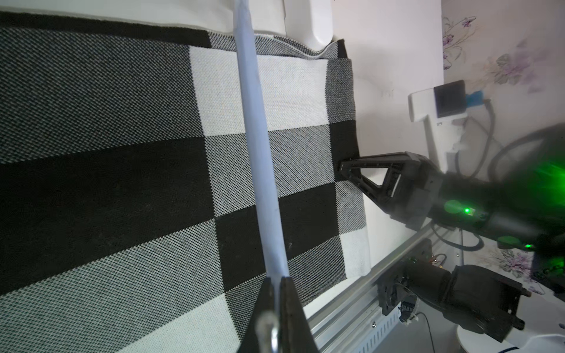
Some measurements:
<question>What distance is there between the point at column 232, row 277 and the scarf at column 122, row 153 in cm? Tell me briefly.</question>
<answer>Roughly 14.5 centimeters in a straight line.</answer>
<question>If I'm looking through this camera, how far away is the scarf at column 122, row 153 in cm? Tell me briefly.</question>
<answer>Somewhere near 15.1 centimeters.</answer>
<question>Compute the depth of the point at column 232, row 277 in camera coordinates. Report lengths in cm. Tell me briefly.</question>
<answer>Close to 20.3 centimeters.</answer>
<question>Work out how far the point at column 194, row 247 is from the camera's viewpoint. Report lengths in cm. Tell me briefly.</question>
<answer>About 18.3 centimeters.</answer>
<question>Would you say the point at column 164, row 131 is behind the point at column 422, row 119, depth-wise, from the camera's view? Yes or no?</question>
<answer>no</answer>
